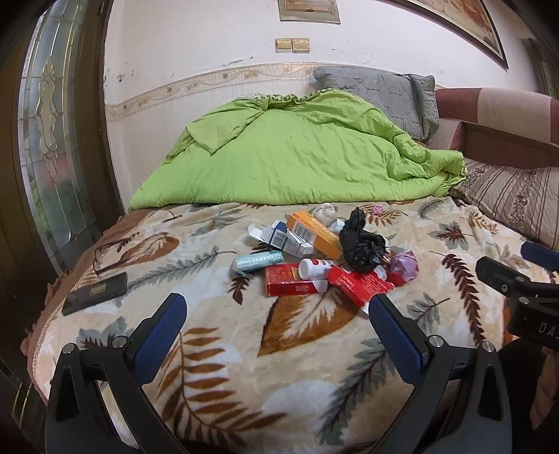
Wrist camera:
Input: Range to the spot at x=201, y=270?
Options: 35.7 cm | 17.8 cm | 8.9 cm
Output: 35.7 cm
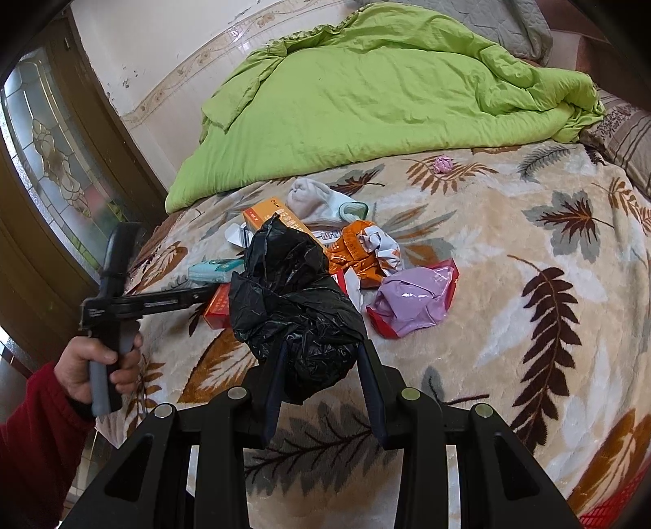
Input: Range to the spot at x=314, y=407?
Options: 2.4 cm | 4.6 cm | 17.1 cm | 8.9 cm
Output: 17.1 cm
